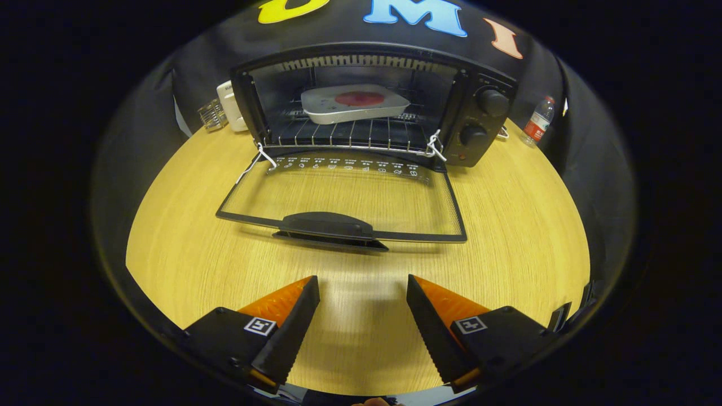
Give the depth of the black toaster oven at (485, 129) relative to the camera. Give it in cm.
17.9
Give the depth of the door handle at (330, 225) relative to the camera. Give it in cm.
15.9
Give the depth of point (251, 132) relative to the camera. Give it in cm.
19.6
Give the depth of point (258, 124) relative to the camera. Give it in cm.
19.0
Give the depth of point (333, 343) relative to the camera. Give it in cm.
13.5
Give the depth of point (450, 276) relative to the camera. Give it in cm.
17.8
